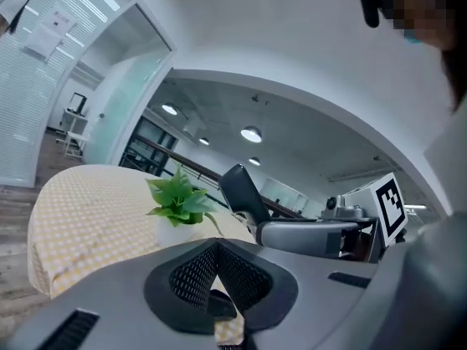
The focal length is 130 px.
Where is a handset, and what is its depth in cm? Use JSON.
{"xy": [242, 195], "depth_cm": 12.1}
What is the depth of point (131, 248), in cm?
23.4
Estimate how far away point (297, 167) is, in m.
5.241
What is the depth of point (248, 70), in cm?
119.3
